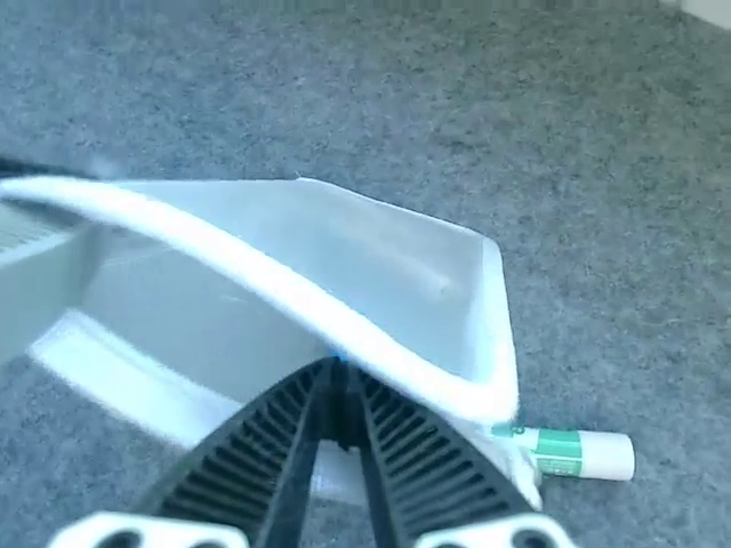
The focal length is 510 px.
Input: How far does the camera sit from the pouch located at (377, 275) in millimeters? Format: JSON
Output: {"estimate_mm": 260}
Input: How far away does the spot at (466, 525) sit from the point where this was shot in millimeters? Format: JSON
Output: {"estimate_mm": 79}
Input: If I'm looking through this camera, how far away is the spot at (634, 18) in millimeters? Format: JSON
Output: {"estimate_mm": 305}
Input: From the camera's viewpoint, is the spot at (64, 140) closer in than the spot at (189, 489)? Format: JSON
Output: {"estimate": false}
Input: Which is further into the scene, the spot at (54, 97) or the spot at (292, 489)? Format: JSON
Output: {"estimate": "spot at (54, 97)"}
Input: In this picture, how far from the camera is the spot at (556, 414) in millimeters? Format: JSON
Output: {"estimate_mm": 233}
